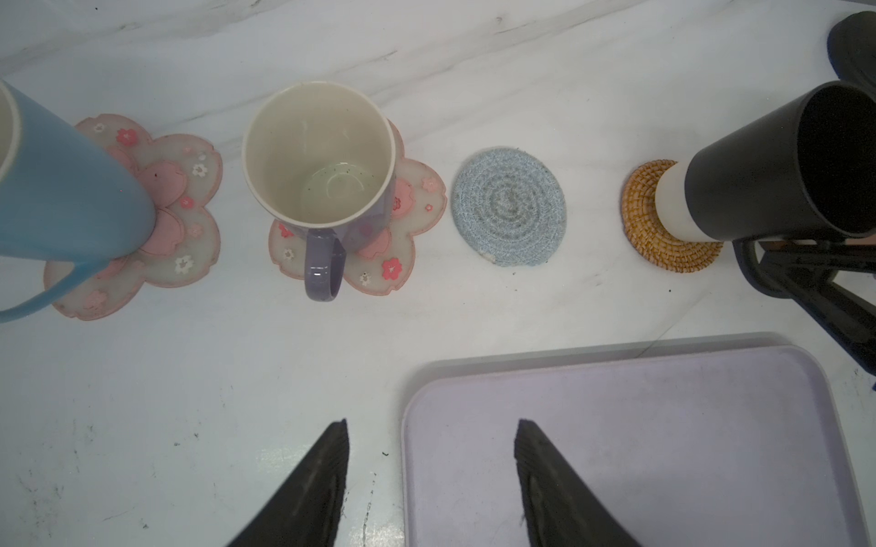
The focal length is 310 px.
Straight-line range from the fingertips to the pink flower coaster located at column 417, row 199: 0.208 meters.
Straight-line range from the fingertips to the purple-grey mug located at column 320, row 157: 0.222 meters.
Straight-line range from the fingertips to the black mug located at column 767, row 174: 0.250 meters.
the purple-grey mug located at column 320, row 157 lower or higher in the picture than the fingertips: Higher.
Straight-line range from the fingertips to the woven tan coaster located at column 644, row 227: 0.292 meters.
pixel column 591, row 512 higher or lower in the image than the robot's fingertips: Lower.
